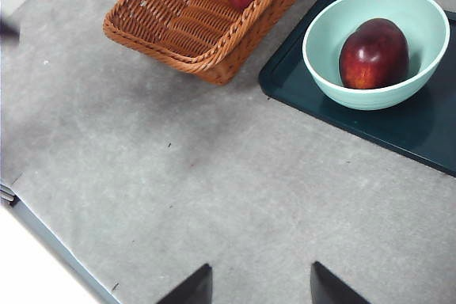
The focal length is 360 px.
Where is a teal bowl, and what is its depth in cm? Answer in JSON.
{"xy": [423, 21], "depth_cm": 31.8}
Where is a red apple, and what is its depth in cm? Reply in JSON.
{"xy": [374, 57], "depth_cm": 30.0}
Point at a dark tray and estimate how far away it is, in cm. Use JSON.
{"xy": [449, 127], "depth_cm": 31.3}
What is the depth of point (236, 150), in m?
0.373
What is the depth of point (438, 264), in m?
0.272
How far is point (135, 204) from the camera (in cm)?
37.9
